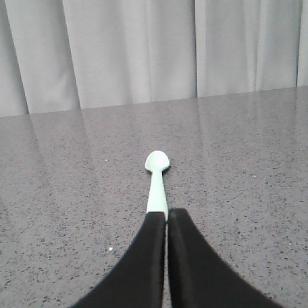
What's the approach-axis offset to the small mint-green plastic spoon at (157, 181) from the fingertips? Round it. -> 24 centimeters
